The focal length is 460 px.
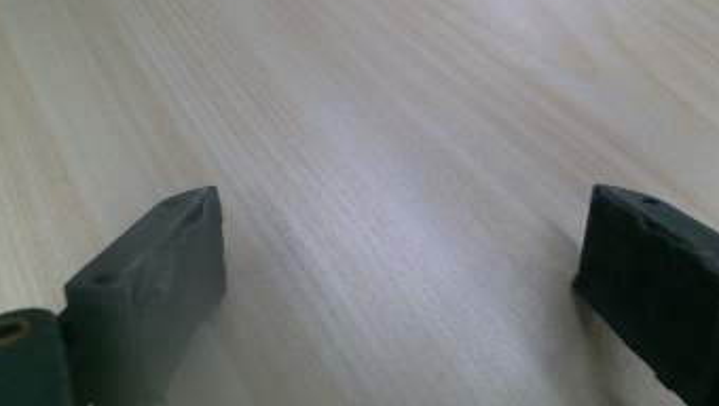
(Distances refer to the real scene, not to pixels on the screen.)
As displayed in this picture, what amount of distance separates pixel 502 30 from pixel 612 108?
0.039 meters

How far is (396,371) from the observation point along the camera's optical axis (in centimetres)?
9.5

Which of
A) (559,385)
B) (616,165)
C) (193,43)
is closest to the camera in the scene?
(559,385)

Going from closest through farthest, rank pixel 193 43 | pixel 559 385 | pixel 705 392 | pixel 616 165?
pixel 705 392, pixel 559 385, pixel 616 165, pixel 193 43

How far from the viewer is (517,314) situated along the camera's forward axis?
3.93 inches

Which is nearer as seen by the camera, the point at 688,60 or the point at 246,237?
the point at 246,237

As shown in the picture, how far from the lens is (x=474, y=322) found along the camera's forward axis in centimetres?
9.9

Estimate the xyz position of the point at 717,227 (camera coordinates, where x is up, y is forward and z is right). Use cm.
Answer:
(-0.6, 10.8, 8.5)

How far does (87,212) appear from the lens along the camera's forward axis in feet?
0.366

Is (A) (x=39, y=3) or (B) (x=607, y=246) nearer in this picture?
(B) (x=607, y=246)

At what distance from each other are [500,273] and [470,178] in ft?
0.082

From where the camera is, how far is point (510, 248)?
0.106 metres

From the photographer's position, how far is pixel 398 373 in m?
0.095

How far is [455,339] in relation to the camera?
97mm

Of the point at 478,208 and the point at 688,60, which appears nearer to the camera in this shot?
the point at 478,208

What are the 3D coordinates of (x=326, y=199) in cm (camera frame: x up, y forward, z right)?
(0.1, 11.2, -0.8)

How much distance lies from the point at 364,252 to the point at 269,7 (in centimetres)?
8.7

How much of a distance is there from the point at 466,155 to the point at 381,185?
2.4cm

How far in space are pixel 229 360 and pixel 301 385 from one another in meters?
0.016

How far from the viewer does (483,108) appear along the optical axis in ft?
0.407

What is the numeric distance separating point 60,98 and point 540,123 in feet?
0.436

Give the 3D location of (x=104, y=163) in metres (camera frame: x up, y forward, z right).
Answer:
(0.010, 0.118, -0.066)

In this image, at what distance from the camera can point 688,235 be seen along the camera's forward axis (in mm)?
69
